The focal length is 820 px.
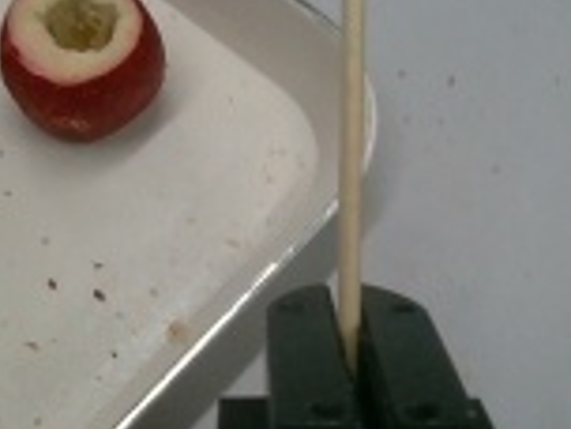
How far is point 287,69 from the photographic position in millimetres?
175

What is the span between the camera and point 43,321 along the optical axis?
0.478 feet

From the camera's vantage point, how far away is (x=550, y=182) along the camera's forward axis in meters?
0.178

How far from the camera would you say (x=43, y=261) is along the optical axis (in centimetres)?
15.1

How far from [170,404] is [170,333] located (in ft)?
0.043

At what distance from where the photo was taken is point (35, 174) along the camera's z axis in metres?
0.160

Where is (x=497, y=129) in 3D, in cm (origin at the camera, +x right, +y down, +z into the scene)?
(4.6, -1.8, 18.3)

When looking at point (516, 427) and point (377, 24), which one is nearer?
point (516, 427)

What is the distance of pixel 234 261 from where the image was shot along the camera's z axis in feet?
0.514

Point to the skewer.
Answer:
[354, 84]

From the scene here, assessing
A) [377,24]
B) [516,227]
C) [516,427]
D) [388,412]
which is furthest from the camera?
[377,24]

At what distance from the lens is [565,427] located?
0.151 meters

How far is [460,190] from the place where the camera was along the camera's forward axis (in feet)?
0.571

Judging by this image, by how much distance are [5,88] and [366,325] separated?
0.318 ft

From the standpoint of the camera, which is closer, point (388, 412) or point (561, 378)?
point (388, 412)

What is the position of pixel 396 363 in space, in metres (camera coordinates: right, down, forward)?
(0.011, 0.015, 0.082)

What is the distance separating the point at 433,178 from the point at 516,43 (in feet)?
0.144

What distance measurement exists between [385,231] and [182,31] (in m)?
0.062
